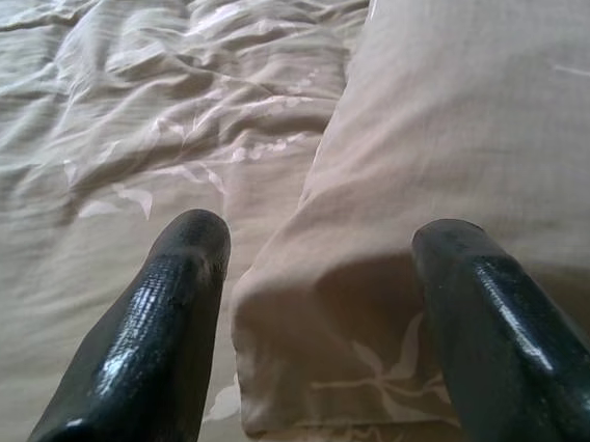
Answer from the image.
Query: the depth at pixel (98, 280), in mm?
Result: 280 millimeters
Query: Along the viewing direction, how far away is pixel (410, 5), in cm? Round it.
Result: 28 centimeters
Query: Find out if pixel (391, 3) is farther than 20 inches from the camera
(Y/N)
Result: N
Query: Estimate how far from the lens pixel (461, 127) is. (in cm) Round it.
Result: 19 centimeters
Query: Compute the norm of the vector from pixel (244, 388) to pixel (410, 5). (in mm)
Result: 270 millimeters
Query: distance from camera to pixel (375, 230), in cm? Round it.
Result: 18 centimeters
